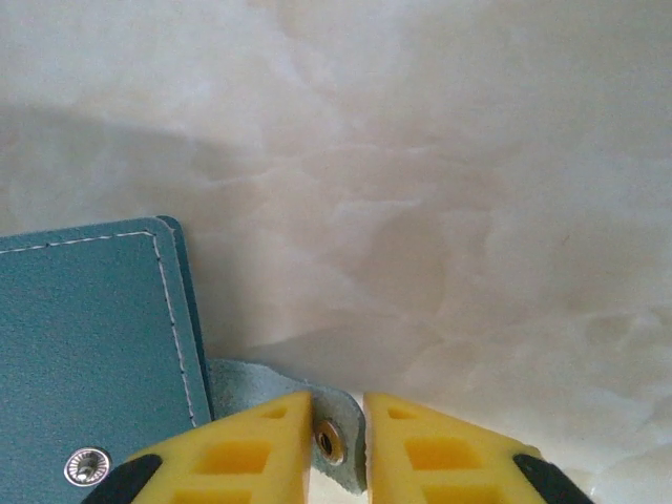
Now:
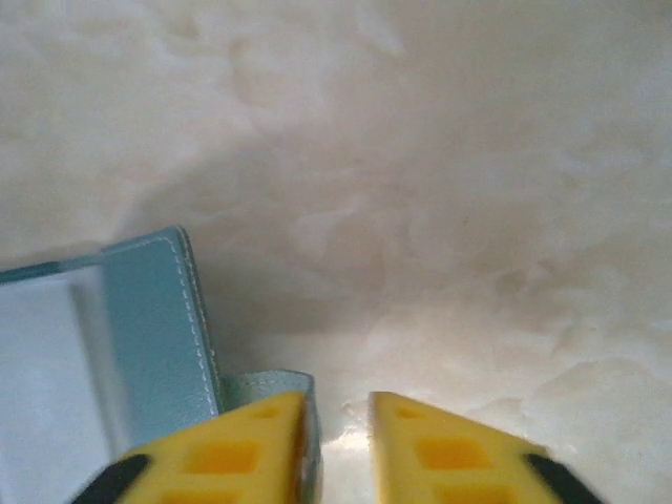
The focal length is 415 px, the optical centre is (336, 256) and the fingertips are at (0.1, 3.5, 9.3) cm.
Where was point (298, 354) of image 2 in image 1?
[314, 375]
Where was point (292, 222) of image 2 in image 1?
[331, 206]
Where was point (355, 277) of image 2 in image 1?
[404, 291]
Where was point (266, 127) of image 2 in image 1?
[313, 71]
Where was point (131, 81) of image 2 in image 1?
out of view
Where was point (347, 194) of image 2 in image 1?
[410, 181]
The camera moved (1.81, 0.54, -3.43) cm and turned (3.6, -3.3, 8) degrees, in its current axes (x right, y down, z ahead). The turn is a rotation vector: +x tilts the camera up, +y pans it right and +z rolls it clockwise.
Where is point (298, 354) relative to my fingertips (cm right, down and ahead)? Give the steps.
Same point in image 1: (314, 375)
Lens distortion: small
Without the rotation = (314, 375) rotated by (-3.6, 3.3, -8) degrees = (357, 404)
Shift in x = 357 - 298 = 59 px
Pixels from centre = 357 - 336 = 21 px
Depth = (focal length * move right - pixels from centre * move ahead) / shift = (415 * 1.81 - 21 * (-3.43)) / 59 = (751.15 - (-72.03)) / 59 = 823.18 / 59 = 14.0 cm
Right of the camera = (x - centre x) * depth / focal length = (298 - 336) * 14.0 / 415 = -1.3 cm
Down from the camera = (y - centre y) * depth / focal length = (354 - 256) * 14.0 / 415 = 3.3 cm
Offset = (right, down, depth) - fingertips = (-1.3, 3.3, 14.0) - (0.1, 3.5, 9.3) = (-1.4, -0.2, 4.7) cm
Between the fingers? no
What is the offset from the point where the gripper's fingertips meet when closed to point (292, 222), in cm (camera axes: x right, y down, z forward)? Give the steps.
Same point in image 1: (331, 206)
Lens distortion: small
Without the rotation = (331, 206) rotated by (-3.6, 3.3, -8) degrees = (350, 232)
Shift in x = 350 - 292 = 58 px
Pixels from centre = 350 - 336 = 14 px
Depth = (focal length * move right - pixels from centre * move ahead) / shift = (415 * 1.81 - 14 * (-3.43)) / 58 = (751.15 - (-48.02)) / 58 = 799.17 / 58 = 13.8 cm
Right of the camera = (x - centre x) * depth / focal length = (292 - 336) * 13.8 / 415 = -1.5 cm
Down from the camera = (y - centre y) * depth / focal length = (222 - 256) * 13.8 / 415 = -1.1 cm
Offset = (right, down, depth) - fingertips = (-1.5, -1.1, 13.8) - (0.1, 3.5, 9.3) = (-1.6, -4.6, 4.5) cm
Between the fingers? no
